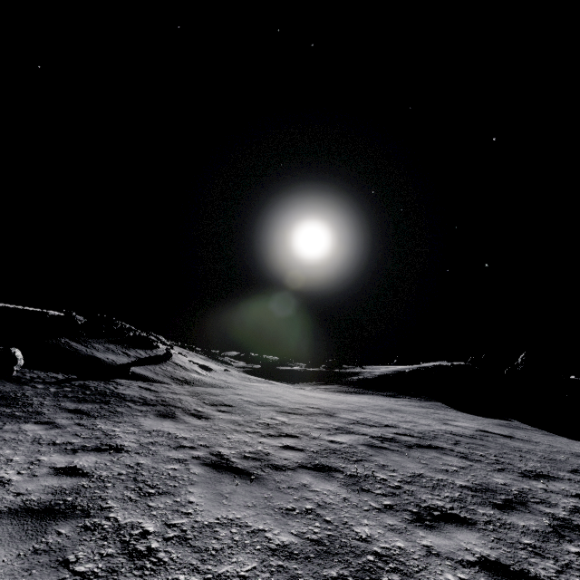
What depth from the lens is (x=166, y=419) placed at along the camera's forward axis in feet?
26.8

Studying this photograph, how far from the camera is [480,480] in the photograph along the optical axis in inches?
230

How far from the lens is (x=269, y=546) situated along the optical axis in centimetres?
323

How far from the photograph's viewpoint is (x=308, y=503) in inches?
167

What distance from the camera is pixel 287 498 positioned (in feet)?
14.1

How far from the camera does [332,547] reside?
10.9ft

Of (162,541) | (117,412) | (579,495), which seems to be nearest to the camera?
(162,541)

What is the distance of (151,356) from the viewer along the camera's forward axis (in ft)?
61.1

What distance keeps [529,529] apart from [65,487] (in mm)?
6572

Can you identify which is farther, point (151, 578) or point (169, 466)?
point (169, 466)

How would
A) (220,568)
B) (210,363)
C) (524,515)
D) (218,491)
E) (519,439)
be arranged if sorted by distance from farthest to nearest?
(210,363), (519,439), (524,515), (218,491), (220,568)

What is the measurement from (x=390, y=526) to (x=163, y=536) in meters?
2.85

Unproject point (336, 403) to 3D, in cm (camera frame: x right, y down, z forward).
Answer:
(225, 549, 1400)

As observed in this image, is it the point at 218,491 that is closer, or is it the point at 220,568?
the point at 220,568

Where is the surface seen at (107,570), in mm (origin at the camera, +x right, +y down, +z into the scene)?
(-1669, 2563, 2650)

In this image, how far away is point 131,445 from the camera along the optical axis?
5.76 m

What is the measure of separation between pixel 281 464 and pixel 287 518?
6.06 ft

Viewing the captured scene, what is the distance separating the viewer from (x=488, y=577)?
312 centimetres

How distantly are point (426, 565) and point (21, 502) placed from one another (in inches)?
189

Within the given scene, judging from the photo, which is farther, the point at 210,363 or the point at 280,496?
the point at 210,363

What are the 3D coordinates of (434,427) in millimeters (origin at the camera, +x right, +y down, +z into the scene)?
(5191, 4930, 10414)

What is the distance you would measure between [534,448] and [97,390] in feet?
46.9

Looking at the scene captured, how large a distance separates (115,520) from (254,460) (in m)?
2.70
